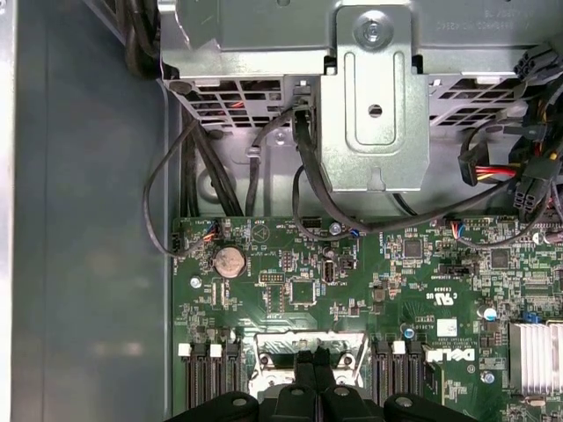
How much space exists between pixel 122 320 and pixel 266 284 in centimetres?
9.3

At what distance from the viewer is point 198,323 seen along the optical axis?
23.5 cm

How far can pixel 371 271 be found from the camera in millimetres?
233

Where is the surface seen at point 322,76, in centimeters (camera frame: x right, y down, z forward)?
(1.9, -6.2, 15.5)

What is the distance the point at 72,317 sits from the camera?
0.13 metres

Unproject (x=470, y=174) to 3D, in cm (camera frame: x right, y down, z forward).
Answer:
(10.8, -2.4, 19.6)

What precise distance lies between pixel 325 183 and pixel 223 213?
0.11 m

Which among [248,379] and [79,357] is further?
[248,379]

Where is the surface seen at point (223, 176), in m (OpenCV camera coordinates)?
(-0.040, -0.028, 0.247)

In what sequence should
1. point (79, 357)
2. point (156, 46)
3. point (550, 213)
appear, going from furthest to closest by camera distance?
point (550, 213)
point (156, 46)
point (79, 357)

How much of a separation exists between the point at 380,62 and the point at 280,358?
186mm

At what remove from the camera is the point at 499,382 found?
22.9 cm

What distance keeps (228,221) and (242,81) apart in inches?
3.93

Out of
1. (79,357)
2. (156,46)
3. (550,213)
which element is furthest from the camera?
(550,213)

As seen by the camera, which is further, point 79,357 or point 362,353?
point 362,353

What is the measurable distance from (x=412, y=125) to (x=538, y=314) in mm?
173

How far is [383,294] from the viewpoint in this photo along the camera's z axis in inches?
9.08

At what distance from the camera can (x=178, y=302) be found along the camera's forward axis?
0.775ft

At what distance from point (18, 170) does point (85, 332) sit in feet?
0.24

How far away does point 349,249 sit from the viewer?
0.23m

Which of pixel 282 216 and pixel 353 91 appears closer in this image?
pixel 353 91

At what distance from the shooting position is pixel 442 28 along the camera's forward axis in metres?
0.15

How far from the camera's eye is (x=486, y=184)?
243mm
